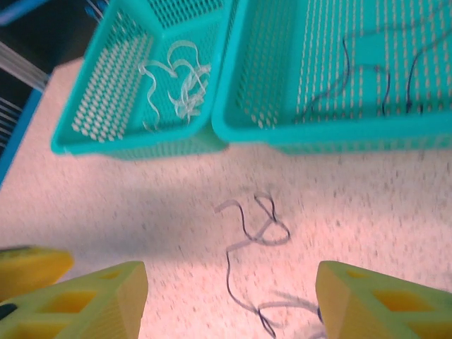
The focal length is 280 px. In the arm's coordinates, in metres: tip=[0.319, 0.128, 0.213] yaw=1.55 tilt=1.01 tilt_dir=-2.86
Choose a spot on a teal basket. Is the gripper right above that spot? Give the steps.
Teal basket: at (319, 73)
Going straight down, the gripper lands at: (324, 301)
Error right in the picture ≈ 0.039 m
Error up in the picture ≈ 0.262 m
Picture right, in the arm's axes = (cos(yaw), sin(yaw)) = (cos(1.55), sin(1.55)) = (0.021, 1.000)
Picture up, in the arm's axes = (-sin(yaw), cos(yaw)) = (-1.000, 0.021)
Move = error right × picture right + error up × picture up = 0.039 × (0.021, 1.000) + 0.262 × (-1.000, 0.021) = (-0.261, 0.045) m
Target = tip + move = (0.319, 0.128) + (-0.261, 0.045) = (0.058, 0.173) m
Distance to move = √((-0.261)² + 0.045²) = 0.265 m
Lined up (within 0.02 m)? 0.265 ≥ 0.02, so no
